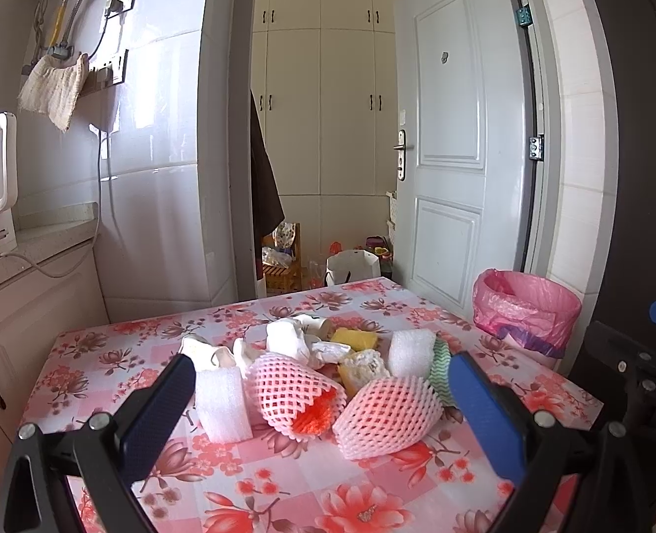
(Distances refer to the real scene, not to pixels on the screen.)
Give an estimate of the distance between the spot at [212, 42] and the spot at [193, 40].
7.2cm.

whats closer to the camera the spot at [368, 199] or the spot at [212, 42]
The spot at [212, 42].

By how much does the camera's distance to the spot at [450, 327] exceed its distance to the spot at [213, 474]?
29.8cm.

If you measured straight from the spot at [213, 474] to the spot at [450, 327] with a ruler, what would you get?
47.2cm.

